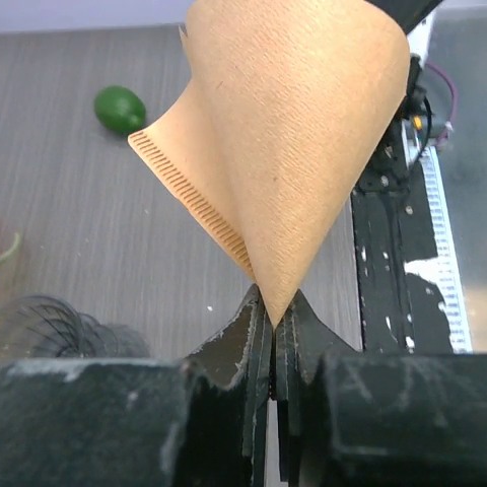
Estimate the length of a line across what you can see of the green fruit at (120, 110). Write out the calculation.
Actual size ~ 6.4 cm
Opposite edges: (105, 126), (135, 95)
Size in pixels = sqrt((135 - 105)**2 + (126 - 95)**2) = 43 px
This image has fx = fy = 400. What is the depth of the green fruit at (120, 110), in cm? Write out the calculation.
Depth = focal length * actual size / size in pixels = 400 * 6.4 / 43 = 59.5 cm
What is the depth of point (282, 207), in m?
0.09
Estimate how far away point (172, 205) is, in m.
0.57
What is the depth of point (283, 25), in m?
0.08
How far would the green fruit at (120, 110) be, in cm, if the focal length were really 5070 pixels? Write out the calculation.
Depth = focal length * actual size / size in pixels = 5070 * 6.4 / 43 = 754.6 cm
